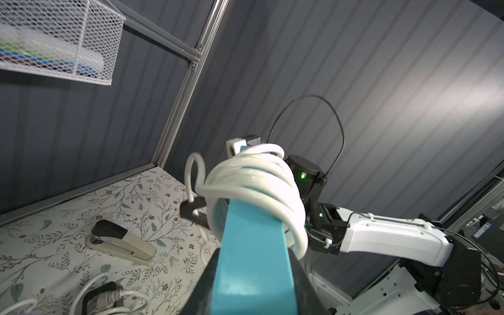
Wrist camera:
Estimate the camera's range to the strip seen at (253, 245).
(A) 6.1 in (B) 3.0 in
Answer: B
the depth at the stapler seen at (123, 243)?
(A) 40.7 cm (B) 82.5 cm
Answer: A
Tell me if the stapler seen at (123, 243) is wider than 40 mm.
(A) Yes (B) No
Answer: A
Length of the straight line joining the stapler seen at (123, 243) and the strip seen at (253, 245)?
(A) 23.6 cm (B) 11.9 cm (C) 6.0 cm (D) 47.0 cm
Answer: D
